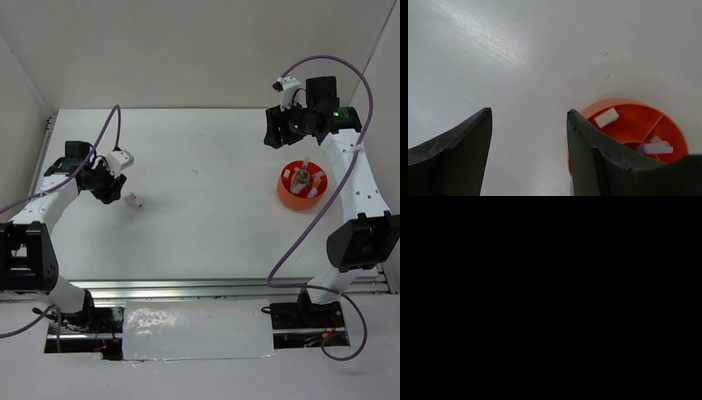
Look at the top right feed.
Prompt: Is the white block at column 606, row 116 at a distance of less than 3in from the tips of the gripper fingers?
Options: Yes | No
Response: No

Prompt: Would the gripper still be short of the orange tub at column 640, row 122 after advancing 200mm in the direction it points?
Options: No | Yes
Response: No

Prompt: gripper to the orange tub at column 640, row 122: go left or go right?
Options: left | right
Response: right

